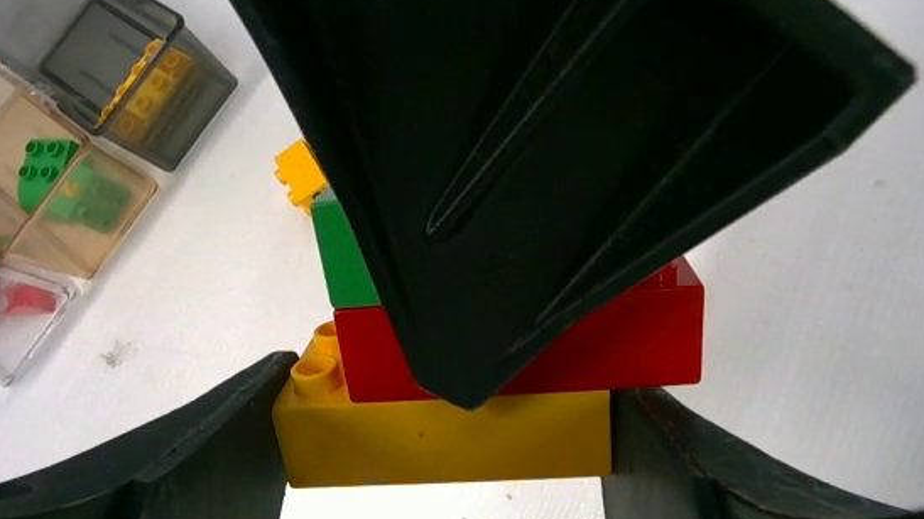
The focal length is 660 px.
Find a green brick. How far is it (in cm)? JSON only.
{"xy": [348, 281], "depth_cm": 11.1}
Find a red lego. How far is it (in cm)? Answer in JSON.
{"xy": [642, 340], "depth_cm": 11.2}
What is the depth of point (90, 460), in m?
0.087
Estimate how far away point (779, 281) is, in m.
0.315
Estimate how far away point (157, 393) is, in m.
0.376
